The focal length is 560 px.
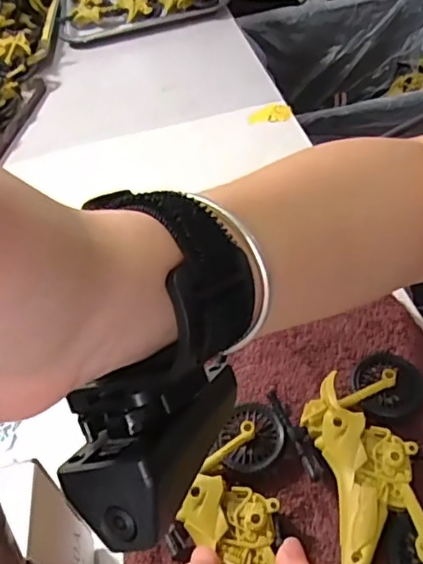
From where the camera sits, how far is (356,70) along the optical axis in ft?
3.62

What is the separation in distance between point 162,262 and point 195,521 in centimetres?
16.5

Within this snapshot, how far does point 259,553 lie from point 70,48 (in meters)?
0.73

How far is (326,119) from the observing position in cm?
74.3

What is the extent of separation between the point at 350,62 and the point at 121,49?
530 mm

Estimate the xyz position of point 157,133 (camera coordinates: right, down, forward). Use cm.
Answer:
(-5.7, -16.0, 59.4)

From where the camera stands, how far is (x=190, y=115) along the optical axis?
626 mm

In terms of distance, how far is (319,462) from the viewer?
11.03 inches

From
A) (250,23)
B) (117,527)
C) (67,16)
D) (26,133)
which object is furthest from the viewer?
(250,23)

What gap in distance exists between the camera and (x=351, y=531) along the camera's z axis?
0.25 m

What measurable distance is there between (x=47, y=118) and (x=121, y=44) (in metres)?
0.20

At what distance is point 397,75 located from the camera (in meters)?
1.12

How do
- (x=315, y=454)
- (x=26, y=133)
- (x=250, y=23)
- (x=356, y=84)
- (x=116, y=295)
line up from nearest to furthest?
(x=116, y=295) < (x=315, y=454) < (x=26, y=133) < (x=250, y=23) < (x=356, y=84)

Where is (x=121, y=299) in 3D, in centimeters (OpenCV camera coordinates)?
(-2.1, 0.4, 13.2)

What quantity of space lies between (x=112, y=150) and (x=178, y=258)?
48.1 cm

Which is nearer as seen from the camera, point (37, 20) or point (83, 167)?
point (83, 167)

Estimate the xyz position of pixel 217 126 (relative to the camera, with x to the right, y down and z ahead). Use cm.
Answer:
(0.7, -16.4, 57.8)

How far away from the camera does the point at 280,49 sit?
1068mm

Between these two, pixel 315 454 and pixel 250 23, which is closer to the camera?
pixel 315 454

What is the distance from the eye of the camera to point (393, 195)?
0.26m

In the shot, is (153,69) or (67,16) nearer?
(153,69)

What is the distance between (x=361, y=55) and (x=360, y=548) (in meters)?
1.02

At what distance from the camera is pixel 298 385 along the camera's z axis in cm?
32.2
